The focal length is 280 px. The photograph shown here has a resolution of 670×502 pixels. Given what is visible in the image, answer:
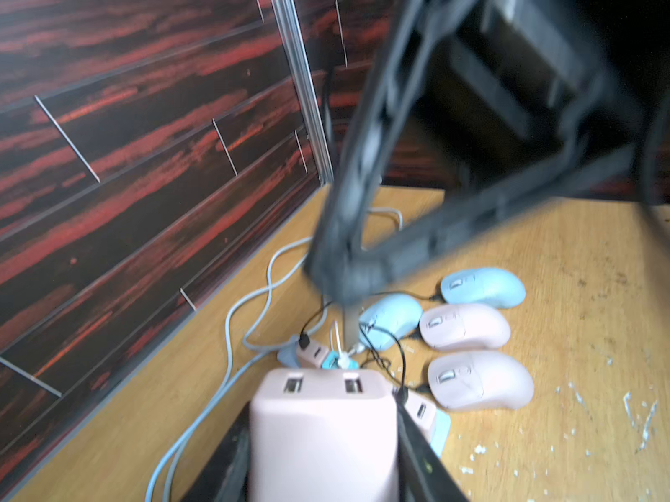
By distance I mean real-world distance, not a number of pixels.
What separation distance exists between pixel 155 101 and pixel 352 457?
55.2 cm

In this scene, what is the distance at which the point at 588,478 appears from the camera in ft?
0.864

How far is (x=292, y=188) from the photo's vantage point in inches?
30.06

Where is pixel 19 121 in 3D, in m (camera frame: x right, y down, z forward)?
(-0.381, -0.147, 0.319)

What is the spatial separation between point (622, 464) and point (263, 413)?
36.5 cm

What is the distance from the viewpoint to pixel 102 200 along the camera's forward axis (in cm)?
40.2

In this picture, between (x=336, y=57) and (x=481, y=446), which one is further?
(x=336, y=57)

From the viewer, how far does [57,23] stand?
335 millimetres

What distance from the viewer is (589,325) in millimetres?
362

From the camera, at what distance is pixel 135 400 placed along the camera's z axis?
42.0 cm

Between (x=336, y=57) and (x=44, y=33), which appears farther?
(x=336, y=57)

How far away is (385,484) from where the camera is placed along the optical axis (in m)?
0.074

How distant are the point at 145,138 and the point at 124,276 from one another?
0.702 feet

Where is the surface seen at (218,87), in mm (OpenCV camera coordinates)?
(-227, -298, 537)

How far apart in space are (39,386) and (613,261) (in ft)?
2.706

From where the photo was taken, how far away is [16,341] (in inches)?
13.47

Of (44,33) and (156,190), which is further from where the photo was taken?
(156,190)
